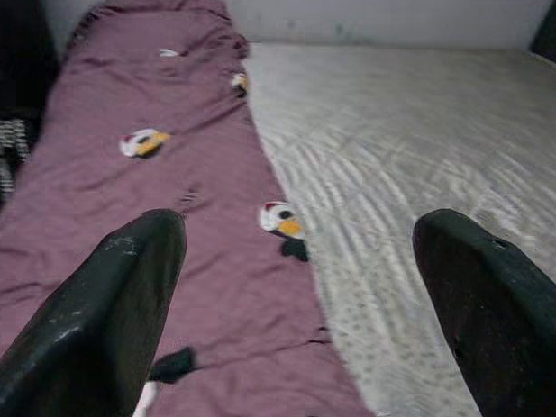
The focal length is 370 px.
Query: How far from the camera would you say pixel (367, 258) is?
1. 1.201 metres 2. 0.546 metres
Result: 2. 0.546 metres
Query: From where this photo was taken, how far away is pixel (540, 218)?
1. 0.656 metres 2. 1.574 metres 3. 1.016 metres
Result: 1. 0.656 metres
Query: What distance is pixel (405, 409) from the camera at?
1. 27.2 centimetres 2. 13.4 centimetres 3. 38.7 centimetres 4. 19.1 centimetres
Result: 3. 38.7 centimetres
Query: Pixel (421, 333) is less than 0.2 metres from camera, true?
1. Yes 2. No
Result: 2. No
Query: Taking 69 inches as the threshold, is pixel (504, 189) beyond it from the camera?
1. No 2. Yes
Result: 1. No
